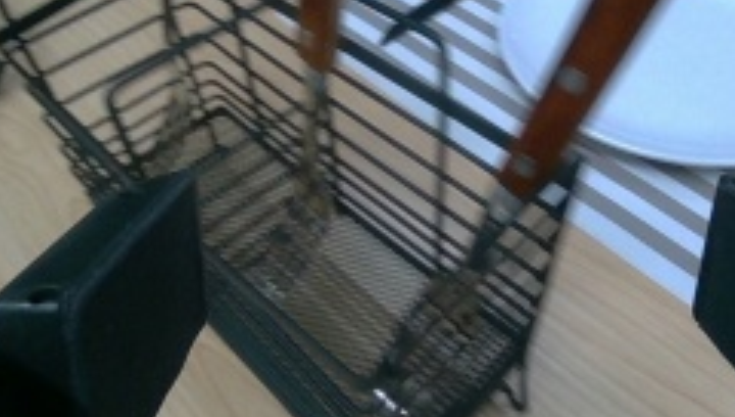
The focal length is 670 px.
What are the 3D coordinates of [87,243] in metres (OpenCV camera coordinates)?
(-0.030, 0.004, 0.073)

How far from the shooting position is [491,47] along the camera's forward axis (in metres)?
0.410

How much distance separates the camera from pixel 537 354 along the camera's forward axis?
0.285 metres

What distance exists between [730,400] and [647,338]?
38 mm

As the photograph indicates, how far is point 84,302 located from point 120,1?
45.7 centimetres

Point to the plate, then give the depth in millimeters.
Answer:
(702, 56), 391 millimeters

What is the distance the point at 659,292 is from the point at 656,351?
0.097 feet

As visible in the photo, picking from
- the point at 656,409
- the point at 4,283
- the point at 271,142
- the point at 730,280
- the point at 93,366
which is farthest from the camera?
the point at 271,142

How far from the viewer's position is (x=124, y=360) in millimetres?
73

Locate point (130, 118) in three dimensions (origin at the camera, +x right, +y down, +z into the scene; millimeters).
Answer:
(-140, -54, 395)

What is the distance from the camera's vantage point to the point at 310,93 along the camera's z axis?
220 mm

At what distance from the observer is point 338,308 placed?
0.303 m

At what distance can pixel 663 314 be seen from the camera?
0.292m

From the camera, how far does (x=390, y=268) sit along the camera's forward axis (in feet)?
1.032

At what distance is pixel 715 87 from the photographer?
1.225 feet

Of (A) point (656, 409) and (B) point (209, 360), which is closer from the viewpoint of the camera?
(A) point (656, 409)

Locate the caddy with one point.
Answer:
(304, 259)

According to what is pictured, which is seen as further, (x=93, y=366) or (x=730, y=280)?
(x=730, y=280)
